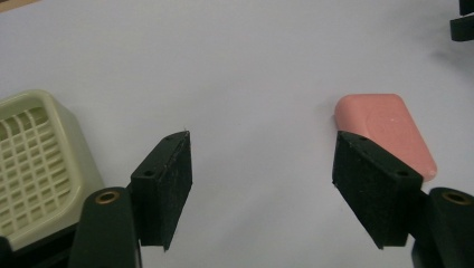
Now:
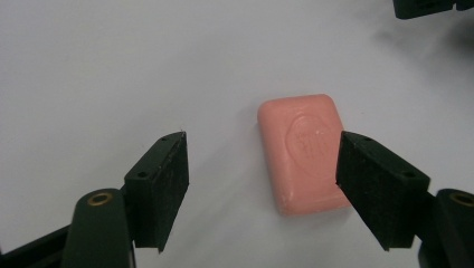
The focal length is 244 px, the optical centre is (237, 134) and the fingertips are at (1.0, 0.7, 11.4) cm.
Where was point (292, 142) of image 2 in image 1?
[372, 125]
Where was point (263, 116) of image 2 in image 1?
[345, 106]
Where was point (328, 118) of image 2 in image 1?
[399, 111]
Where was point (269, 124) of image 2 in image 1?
[351, 112]
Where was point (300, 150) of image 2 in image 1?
[379, 132]
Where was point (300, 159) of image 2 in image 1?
[379, 138]
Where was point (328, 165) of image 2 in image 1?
[403, 145]
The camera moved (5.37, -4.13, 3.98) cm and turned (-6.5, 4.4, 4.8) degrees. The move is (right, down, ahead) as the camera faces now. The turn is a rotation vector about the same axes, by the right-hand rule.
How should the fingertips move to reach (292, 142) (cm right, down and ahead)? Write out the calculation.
Match in image 1: (372, 125)
Lens distortion: small
With the camera's turn undone = (372, 125) rotated by (6.5, -4.4, -4.8) degrees = (348, 88)
Shift in x = 348 − 292 = 56 px
Pixels from centre = 348 − 237 = 111 px
Depth = (focal length × move right − pixels from centre × move ahead) / shift = (244 × 5.37 − 111 × 3.98) / 56 = (1310.28 − 441.78) / 56 = 868.5 / 56 = 15.5 cm
Right of the camera = (x − centre x) × depth / focal length = (292 − 237) × 15.5 / 244 = 3.5 cm
Down from the camera = (y − centre y) × depth / focal length = (142 − 134) × 15.5 / 244 = 0.5 cm
From the fingertips = (right, down, depth) − fingertips = (3.5, 0.5, 15.5) − (1.0, 0.7, 11.4) = (2.5, -0.2, 4.1) cm
Would the fingertips close on that exact spot? no
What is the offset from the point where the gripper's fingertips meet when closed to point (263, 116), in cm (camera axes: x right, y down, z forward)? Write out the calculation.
Match in image 1: (345, 106)
Lens distortion: small
With the camera's turn undone = (345, 106) rotated by (6.5, -4.4, -4.8) degrees = (322, 71)
Shift in x = 322 − 263 = 59 px
Pixels from centre = 322 − 237 = 85 px
Depth = (focal length × move right − pixels from centre × move ahead) / shift = (244 × 5.37 − 85 × 3.98) / 59 = (1310.28 − 338.3) / 59 = 971.98 / 59 = 16.5 cm
Right of the camera = (x − centre x) × depth / focal length = (263 − 237) × 16.5 / 244 = 1.8 cm
Down from the camera = (y − centre y) × depth / focal length = (116 − 134) × 16.5 / 244 = -1.2 cm
From the fingertips = (right, down, depth) − fingertips = (1.8, -1.2, 16.5) − (1.0, 0.7, 11.4) = (0.8, -1.9, 5.1) cm
Would the fingertips close on that exact spot? no
